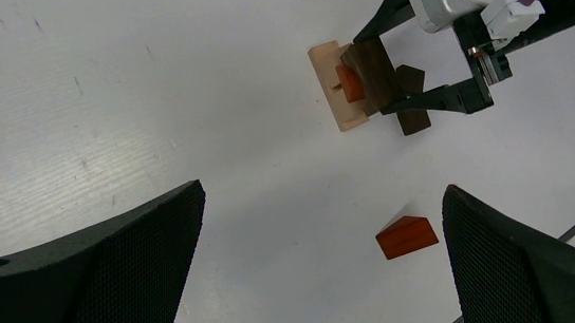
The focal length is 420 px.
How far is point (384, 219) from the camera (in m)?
0.44
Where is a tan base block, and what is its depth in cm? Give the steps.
Location: (336, 95)
Edges: (325, 42), (354, 128)
Apparent size = √((354 − 325)² + (128 − 42)²) = 91 px
Physical size ≈ 9.3 cm
Depth = focal length × physical size / apparent size = 420 × 9.3 / 91 = 42.9 cm
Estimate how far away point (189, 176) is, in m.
0.37
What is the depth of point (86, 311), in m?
0.08
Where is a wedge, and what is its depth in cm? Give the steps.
Location: (407, 238)
Edges: (379, 244), (431, 226)
Apparent size = √((431 − 379)² + (244 − 226)²) = 55 px
Physical size ≈ 5.8 cm
Depth = focal length × physical size / apparent size = 420 × 5.8 / 55 = 44.3 cm
